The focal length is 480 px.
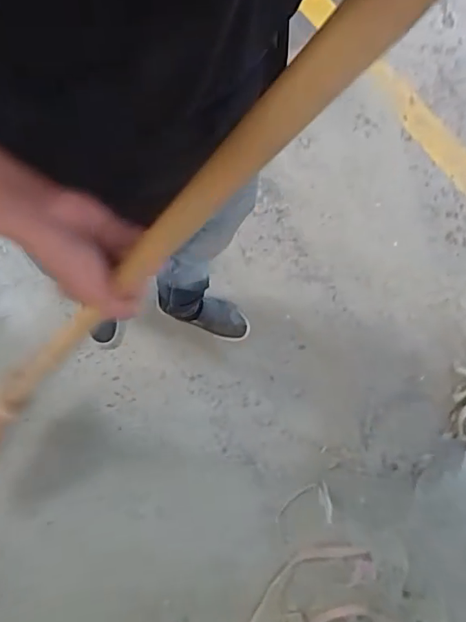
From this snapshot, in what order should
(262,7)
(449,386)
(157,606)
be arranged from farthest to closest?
(449,386) > (157,606) > (262,7)

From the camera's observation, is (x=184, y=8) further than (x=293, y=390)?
No

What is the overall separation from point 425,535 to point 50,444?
93.8 centimetres

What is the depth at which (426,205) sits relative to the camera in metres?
1.428

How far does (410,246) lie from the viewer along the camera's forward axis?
1.396 meters

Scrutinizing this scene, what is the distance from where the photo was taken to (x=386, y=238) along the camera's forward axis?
1402mm

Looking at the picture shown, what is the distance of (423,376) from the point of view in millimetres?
1272

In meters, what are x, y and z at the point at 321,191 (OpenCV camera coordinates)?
(0.245, -0.335, 1.400)

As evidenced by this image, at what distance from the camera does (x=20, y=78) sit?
0.354 m

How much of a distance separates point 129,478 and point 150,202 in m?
0.971

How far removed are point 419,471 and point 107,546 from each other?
30.99 inches

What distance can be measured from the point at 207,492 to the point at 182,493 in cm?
6.4

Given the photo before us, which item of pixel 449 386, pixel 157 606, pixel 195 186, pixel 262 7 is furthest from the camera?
pixel 449 386

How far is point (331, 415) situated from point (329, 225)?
0.526 m

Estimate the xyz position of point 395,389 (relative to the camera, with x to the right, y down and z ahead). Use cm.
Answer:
(41.0, 20.3, 125.7)

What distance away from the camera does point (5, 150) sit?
1.157 feet

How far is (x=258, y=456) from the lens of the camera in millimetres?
1224

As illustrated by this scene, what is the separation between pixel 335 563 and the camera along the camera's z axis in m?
1.142

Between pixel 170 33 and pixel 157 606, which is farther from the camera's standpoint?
pixel 157 606

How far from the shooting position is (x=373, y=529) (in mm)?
1150

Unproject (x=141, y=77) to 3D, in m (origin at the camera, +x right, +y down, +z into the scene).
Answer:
(-0.073, -0.183, 0.379)

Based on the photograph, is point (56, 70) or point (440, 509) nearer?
point (56, 70)

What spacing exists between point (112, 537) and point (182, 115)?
108.2 cm
